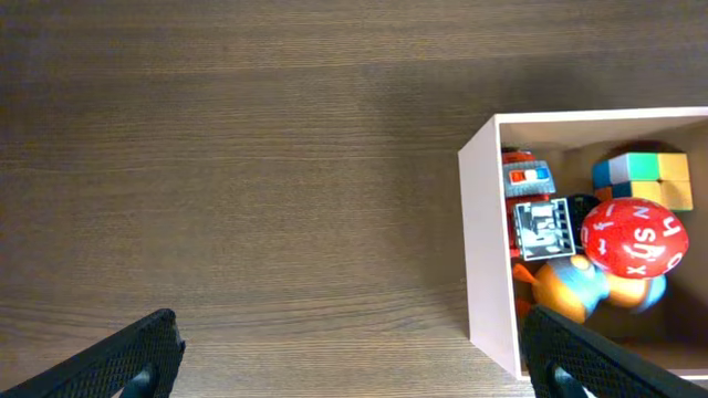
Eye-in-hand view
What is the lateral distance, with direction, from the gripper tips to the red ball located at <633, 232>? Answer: right: 20.4 cm
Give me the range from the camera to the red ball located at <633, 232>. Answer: 25.9 cm
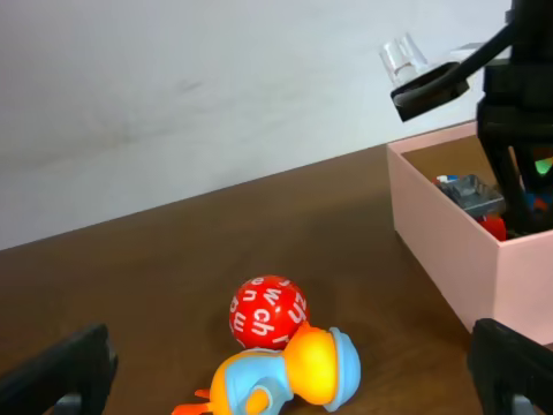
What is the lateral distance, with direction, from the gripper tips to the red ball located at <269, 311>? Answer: left: 1.8 cm
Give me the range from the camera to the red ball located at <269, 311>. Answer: 27.4 cm
